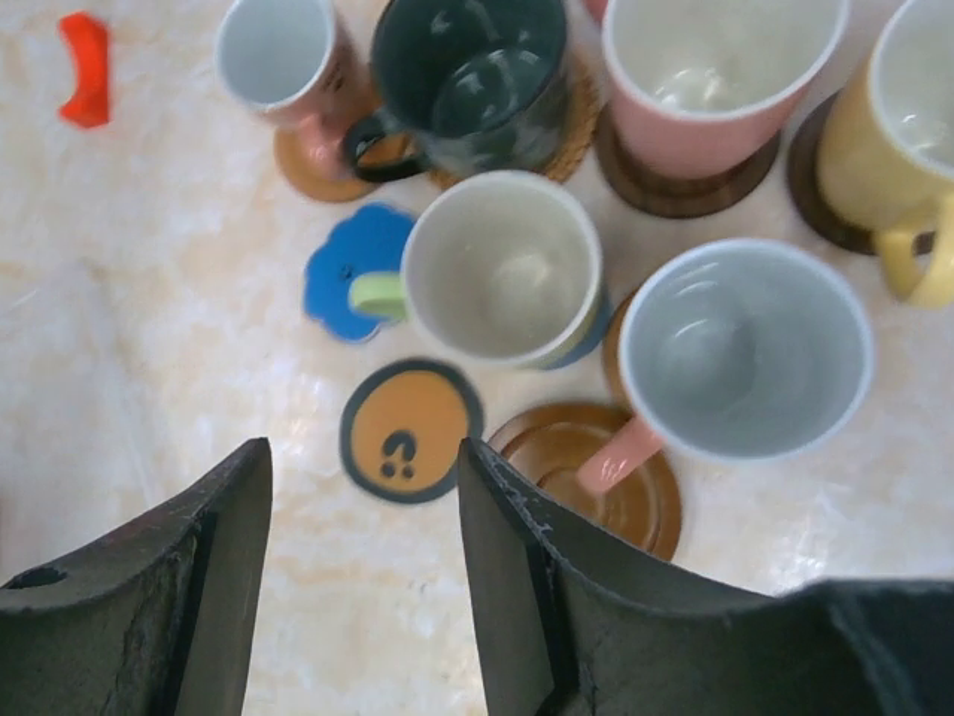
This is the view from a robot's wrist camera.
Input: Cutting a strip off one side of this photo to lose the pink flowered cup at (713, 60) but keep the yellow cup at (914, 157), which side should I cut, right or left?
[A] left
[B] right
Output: [A] left
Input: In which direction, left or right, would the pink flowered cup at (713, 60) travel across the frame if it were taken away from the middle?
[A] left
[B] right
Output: [B] right
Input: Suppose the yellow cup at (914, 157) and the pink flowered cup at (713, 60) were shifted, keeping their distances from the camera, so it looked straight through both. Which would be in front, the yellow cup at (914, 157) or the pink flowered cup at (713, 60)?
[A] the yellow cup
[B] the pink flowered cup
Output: [A] the yellow cup
